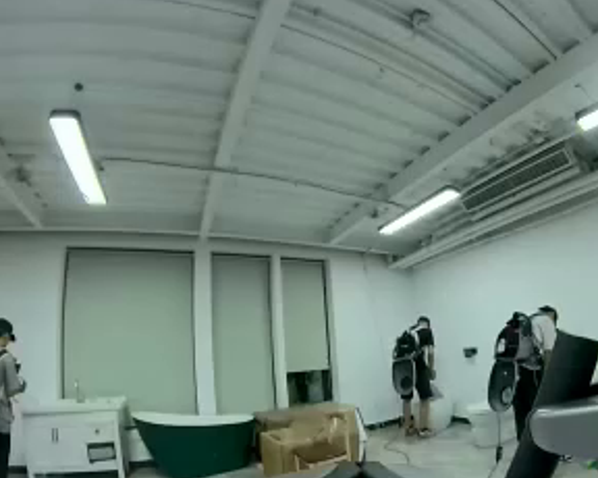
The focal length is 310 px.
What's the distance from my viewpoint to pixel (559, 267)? 9.0 feet
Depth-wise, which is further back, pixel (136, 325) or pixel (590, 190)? pixel (136, 325)
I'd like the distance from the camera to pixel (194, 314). 12.2 feet
